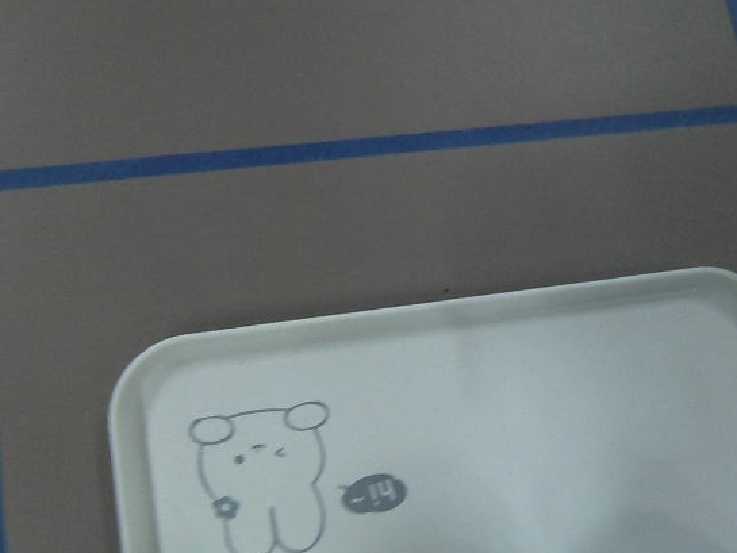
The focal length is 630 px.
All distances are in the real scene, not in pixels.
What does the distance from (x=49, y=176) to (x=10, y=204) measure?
21 mm

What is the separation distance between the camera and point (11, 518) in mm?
261

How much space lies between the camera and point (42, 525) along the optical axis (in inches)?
10.29

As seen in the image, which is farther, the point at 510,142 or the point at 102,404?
the point at 510,142

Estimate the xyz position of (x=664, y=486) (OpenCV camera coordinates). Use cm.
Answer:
(13.6, 9.7, 28.3)

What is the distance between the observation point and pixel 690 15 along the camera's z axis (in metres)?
0.34

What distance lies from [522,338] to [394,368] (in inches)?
2.47

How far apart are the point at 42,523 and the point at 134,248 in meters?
0.12

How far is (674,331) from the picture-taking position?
0.30 meters

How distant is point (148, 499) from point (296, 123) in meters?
0.18

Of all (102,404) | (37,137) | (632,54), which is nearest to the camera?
(102,404)

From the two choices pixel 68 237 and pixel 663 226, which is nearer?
pixel 68 237

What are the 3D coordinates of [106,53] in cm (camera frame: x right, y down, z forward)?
(-12.8, -10.9, 31.3)

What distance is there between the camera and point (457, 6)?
0.33 meters

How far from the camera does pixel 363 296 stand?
0.29 metres

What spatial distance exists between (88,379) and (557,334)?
8.41 inches

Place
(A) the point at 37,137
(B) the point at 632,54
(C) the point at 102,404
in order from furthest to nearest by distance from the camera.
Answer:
(B) the point at 632,54
(A) the point at 37,137
(C) the point at 102,404

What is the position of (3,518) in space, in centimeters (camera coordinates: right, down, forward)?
(-15.1, 10.0, 26.1)

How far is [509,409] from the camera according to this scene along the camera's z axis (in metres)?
0.29

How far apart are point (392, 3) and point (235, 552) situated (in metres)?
0.28

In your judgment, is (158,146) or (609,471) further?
(158,146)

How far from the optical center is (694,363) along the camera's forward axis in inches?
11.73

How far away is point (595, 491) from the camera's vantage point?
0.28 m
